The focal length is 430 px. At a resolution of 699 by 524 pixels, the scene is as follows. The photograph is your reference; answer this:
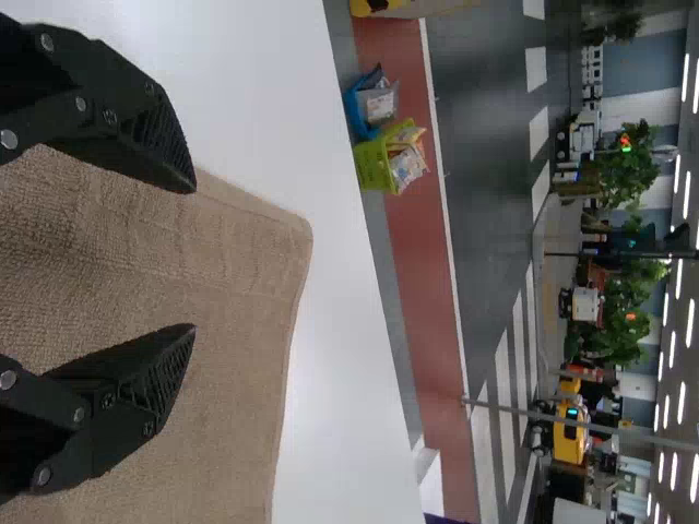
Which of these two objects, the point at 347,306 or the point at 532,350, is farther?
the point at 532,350

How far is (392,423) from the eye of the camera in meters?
0.494

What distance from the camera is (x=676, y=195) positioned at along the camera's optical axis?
33.338 feet

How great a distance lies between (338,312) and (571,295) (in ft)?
30.616

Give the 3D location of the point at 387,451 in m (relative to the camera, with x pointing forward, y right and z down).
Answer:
(0.486, 0.044, 0.220)

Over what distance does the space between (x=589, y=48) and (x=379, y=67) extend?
1270.1 cm

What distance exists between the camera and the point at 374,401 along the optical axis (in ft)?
1.500

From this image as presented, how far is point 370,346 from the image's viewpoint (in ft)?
1.466

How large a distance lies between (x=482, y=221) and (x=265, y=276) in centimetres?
382.8

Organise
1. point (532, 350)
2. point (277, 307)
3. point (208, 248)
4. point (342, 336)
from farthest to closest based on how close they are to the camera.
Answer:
point (532, 350), point (342, 336), point (277, 307), point (208, 248)

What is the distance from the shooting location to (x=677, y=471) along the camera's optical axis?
25.348ft

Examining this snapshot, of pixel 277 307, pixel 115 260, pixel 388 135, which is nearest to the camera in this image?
pixel 115 260

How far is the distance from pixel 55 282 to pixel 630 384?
12.652 m

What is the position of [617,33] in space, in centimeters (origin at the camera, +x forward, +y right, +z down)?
(1129.0, 715.1, -598.3)

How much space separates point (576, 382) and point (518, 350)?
3.391 m

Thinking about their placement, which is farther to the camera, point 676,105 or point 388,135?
point 676,105

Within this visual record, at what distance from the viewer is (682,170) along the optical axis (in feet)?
33.363

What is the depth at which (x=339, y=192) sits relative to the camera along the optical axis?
1.279 feet

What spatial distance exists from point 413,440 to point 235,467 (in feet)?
7.825

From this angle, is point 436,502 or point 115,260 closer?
point 115,260

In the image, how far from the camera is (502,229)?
4653mm

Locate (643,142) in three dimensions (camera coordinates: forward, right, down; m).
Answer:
(8.690, 6.039, -2.365)

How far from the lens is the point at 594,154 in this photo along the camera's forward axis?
854.5 centimetres
